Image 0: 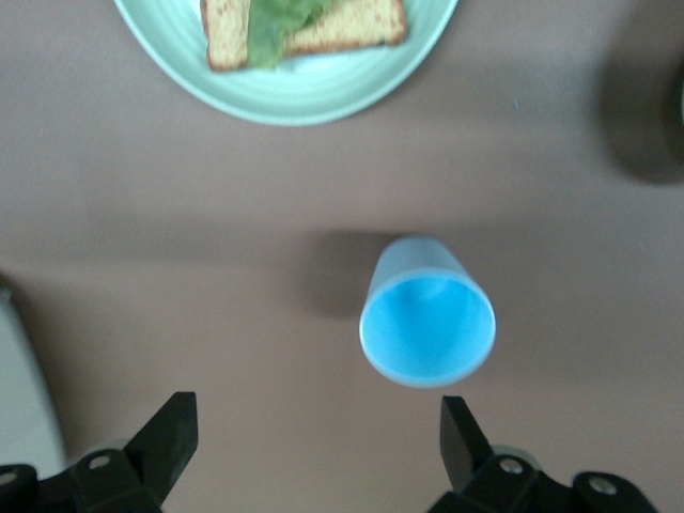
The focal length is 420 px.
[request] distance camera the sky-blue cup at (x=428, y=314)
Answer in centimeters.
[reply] 30.5 cm.
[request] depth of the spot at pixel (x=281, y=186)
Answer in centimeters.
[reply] 29.0 cm.
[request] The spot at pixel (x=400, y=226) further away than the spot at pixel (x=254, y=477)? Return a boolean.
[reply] False
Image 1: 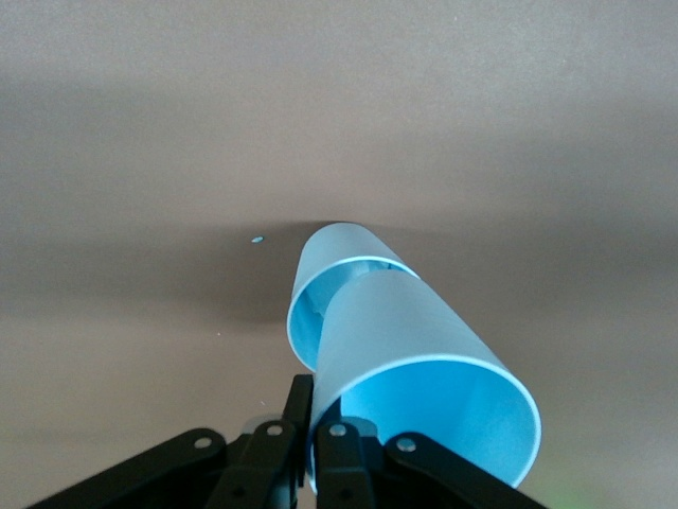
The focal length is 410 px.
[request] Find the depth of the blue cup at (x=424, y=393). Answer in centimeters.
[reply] 18.9 cm.
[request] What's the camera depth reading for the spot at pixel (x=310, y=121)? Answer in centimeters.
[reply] 24.6 cm.
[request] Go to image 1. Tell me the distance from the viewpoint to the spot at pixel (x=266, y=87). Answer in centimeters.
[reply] 23.6 cm.
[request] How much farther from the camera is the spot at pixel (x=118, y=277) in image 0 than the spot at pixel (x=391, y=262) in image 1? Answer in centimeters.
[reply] 11.1 cm.
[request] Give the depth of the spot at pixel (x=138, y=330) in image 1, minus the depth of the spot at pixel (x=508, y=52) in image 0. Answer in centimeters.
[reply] 3.9 cm.
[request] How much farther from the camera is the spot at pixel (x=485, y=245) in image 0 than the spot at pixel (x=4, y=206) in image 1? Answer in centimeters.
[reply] 5.8 cm.
